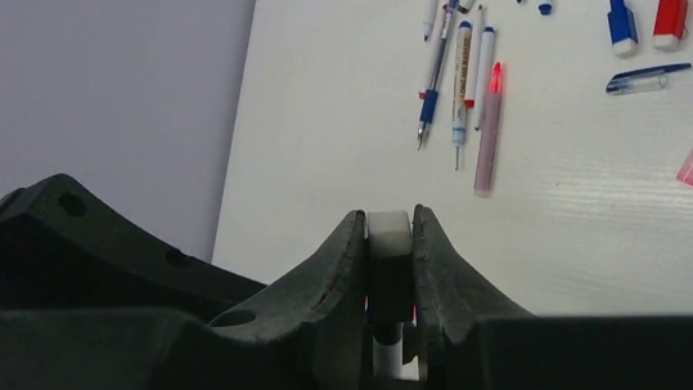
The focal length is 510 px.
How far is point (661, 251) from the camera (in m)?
0.288
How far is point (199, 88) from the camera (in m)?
0.759
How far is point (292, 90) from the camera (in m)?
0.647
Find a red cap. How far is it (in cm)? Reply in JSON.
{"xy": [671, 13], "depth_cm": 29.5}
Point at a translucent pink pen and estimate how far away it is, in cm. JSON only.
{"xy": [482, 184], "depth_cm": 38.9}
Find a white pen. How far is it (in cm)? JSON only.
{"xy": [466, 4], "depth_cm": 43.3}
